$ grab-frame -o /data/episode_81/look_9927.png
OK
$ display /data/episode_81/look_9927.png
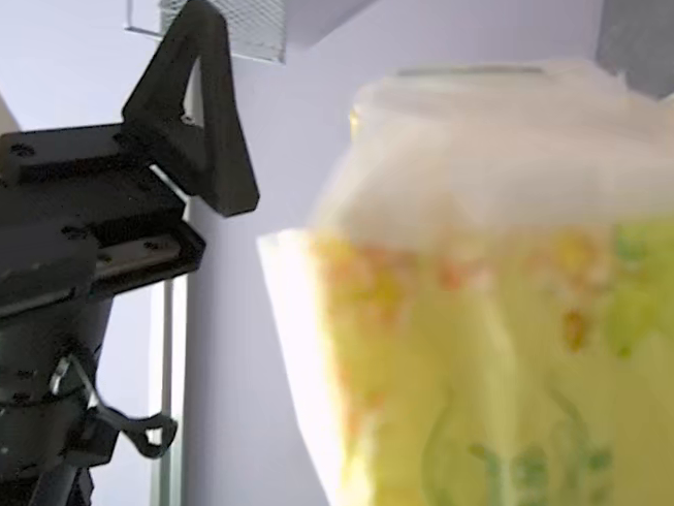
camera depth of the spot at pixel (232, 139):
316 millimetres
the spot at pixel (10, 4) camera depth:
706 millimetres
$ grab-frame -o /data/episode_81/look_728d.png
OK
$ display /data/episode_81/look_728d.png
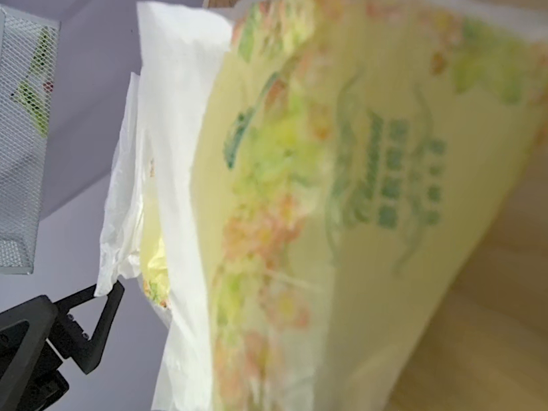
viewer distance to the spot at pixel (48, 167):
632 millimetres
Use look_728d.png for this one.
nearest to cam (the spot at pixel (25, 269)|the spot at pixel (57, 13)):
the spot at pixel (25, 269)
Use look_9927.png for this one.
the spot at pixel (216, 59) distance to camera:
298 millimetres
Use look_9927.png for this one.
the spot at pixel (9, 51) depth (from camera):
713 millimetres
